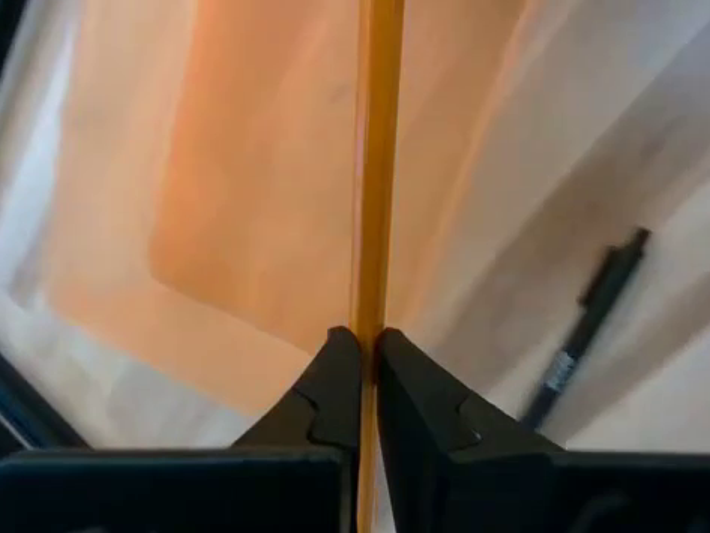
Operator: Estimate the distance from the camera to pixel (27, 150).
(A) 146.8 centimetres (B) 68.1 centimetres (C) 31.6 centimetres (D) 316.4 centimetres
Robot: (C) 31.6 centimetres
Operator: Work out how far the pencil near (374, 176) is from the camera's viewpoint.
(A) 10.2 centimetres (B) 5.1 centimetres
Robot: (A) 10.2 centimetres
Operator: camera to pixel (299, 161) distance pls
(A) 42.8 centimetres (B) 25.9 centimetres (C) 15.7 centimetres
Robot: (B) 25.9 centimetres
